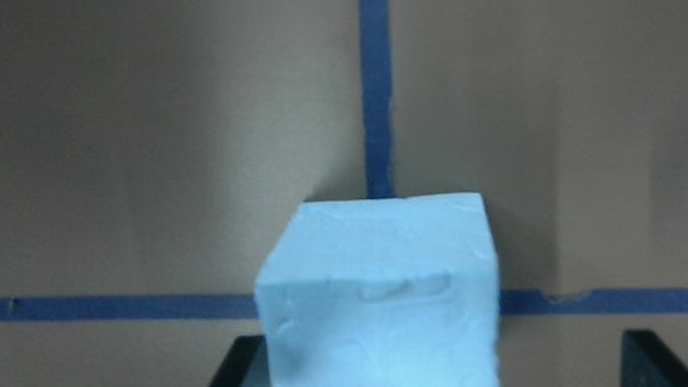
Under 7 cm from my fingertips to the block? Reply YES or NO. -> YES
